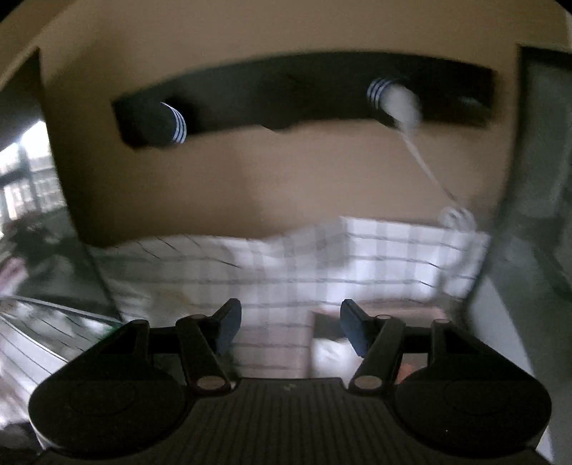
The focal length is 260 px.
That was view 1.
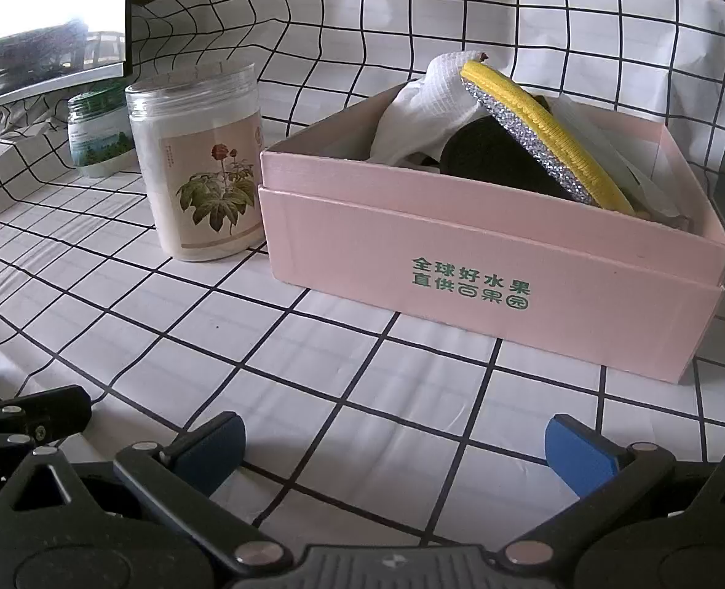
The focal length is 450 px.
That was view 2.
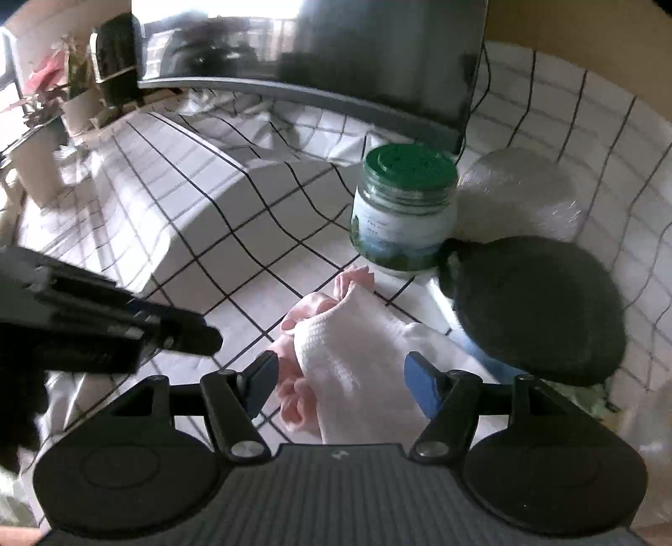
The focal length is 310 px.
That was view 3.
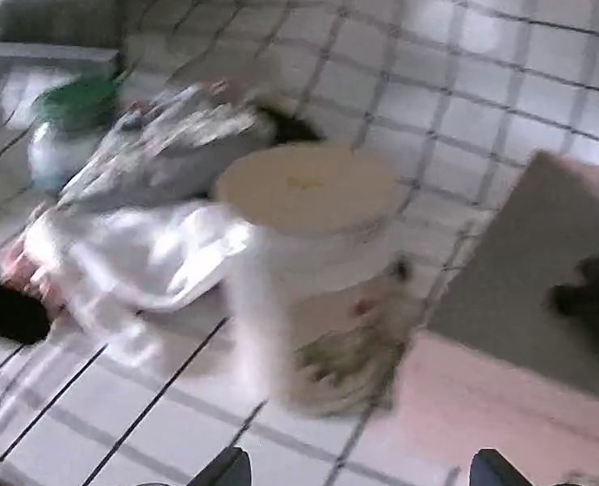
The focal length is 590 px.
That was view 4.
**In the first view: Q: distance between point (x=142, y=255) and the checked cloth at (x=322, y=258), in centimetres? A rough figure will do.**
29 cm

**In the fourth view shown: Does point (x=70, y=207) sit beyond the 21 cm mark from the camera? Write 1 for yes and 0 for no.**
1

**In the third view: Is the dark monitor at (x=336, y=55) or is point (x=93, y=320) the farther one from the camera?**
The dark monitor at (x=336, y=55), by depth.

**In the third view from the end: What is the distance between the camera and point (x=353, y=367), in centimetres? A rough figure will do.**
Roughly 20 cm.

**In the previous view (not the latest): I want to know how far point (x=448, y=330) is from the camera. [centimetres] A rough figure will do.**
Maybe 20 cm.

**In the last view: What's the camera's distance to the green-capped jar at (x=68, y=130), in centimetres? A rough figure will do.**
Approximately 38 cm.

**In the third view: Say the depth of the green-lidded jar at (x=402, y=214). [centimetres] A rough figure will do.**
Its depth is about 19 cm.

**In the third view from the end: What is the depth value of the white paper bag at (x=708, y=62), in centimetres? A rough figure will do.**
The white paper bag at (x=708, y=62) sits about 23 cm away.

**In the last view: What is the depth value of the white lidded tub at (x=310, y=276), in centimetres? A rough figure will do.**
About 23 cm.

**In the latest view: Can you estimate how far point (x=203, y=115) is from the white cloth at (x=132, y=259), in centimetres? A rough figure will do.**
It's about 10 cm.

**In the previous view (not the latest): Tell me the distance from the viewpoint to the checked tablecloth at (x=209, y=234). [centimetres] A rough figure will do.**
Its depth is about 25 cm.

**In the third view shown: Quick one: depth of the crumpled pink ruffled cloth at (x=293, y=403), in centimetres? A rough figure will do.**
Roughly 16 cm.

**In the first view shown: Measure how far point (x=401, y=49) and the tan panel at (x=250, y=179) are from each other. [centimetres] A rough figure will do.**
That's roughly 25 cm.

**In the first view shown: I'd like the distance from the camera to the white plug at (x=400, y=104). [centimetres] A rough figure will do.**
Approximately 21 cm.

